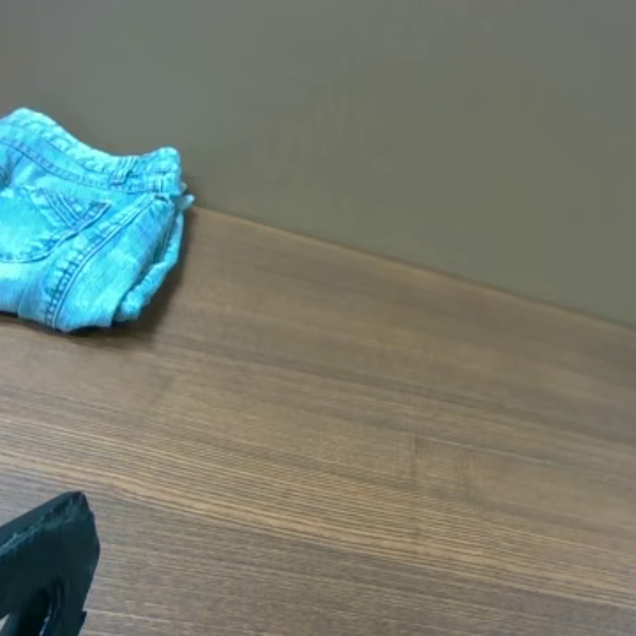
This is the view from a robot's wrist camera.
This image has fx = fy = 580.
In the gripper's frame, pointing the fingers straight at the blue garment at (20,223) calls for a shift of 267 millimeters left and 50 millimeters down.
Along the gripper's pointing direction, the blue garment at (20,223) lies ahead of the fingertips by 341 millimeters.
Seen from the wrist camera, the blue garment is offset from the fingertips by 267 millimeters left.
